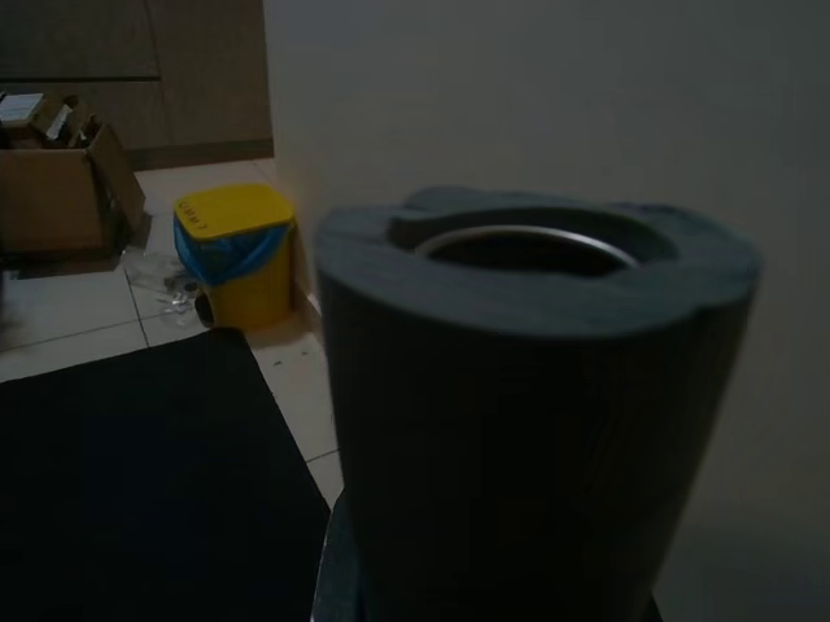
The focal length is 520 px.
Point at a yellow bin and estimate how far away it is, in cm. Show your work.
Location: (231, 232)
Endpoints: (180, 256), (289, 256)
Span in the image = 289 - 180 = 109 px
Physical span: about 21.8 cm
Distance = focal length * physical span / span in the image = 520 * 21.8 / 109 = 104.0 cm
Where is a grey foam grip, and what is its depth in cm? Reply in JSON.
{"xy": [525, 402], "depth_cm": 6.8}
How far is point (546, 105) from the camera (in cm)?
46.7
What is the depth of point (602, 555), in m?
0.08
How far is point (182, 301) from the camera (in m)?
1.22
